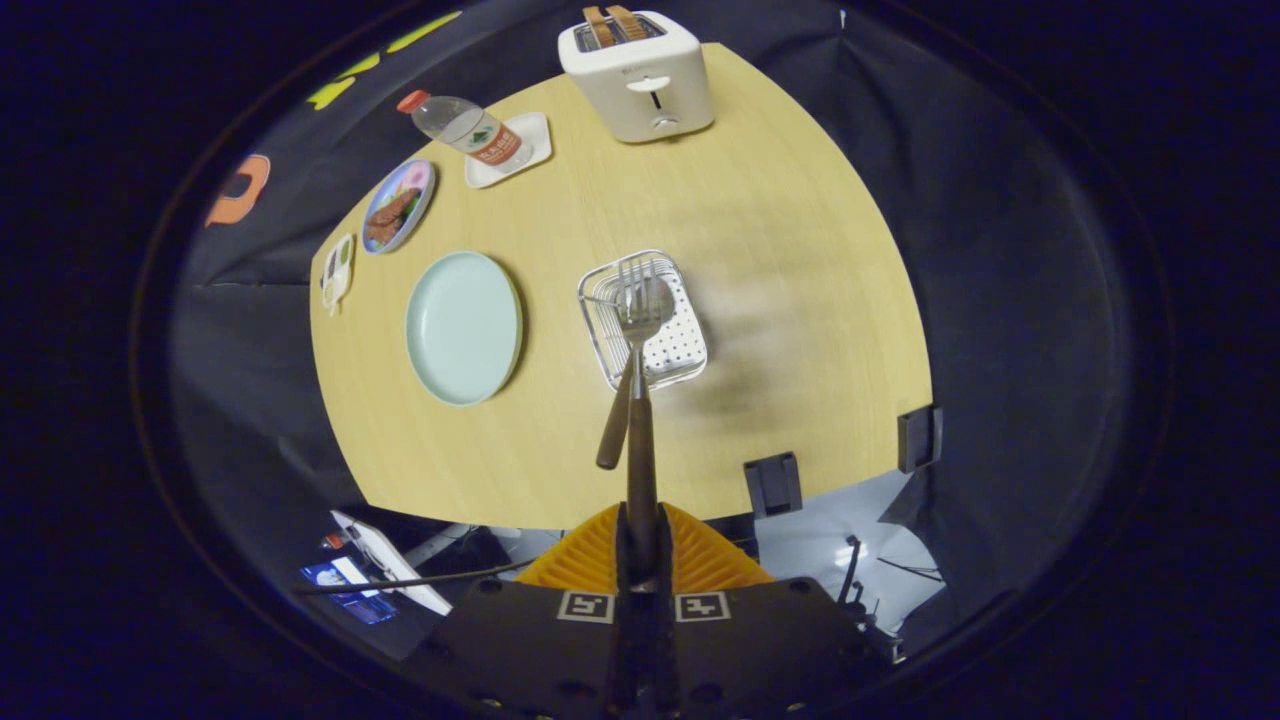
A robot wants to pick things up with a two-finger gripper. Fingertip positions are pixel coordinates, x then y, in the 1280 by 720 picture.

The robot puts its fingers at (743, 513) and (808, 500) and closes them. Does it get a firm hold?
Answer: Yes

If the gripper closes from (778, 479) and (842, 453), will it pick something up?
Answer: No

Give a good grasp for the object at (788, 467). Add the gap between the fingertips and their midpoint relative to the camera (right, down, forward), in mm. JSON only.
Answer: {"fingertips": [[739, 492], [807, 477]], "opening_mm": 76, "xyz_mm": [131, 146, 300]}

